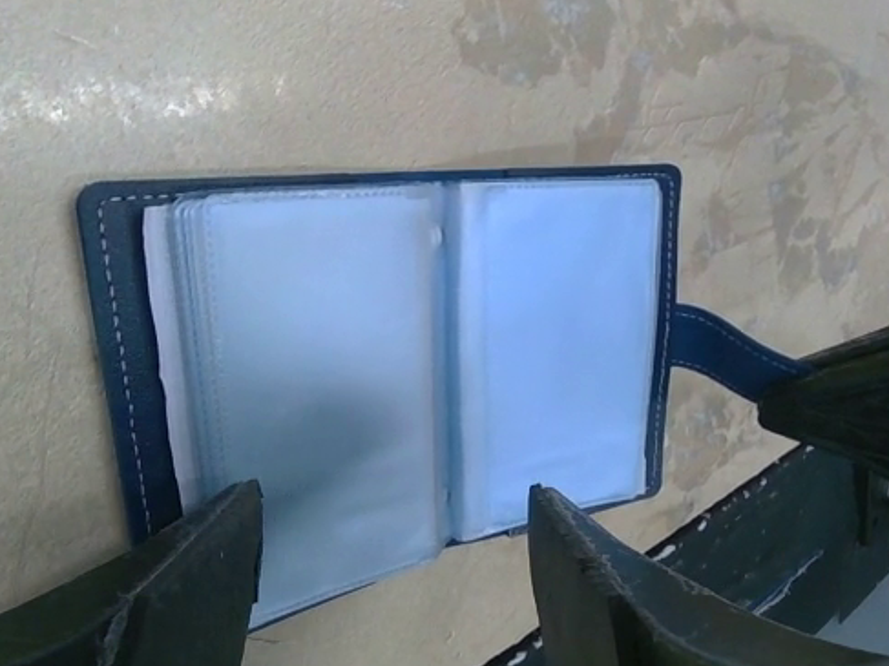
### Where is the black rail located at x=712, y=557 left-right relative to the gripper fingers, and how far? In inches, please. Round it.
Right: 5 in

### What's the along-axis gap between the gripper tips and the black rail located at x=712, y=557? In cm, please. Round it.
About 6 cm

